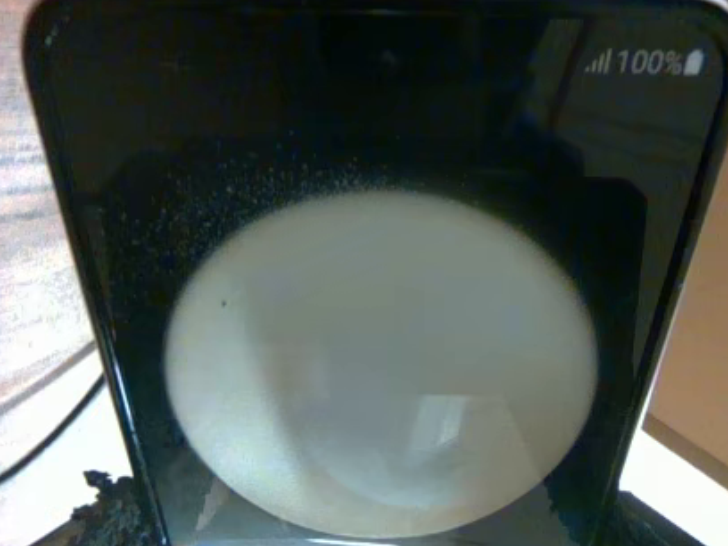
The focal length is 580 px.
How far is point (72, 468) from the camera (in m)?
0.30
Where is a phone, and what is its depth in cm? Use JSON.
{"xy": [384, 179], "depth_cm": 6.6}
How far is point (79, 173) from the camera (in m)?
0.07
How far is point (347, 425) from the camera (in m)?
0.08
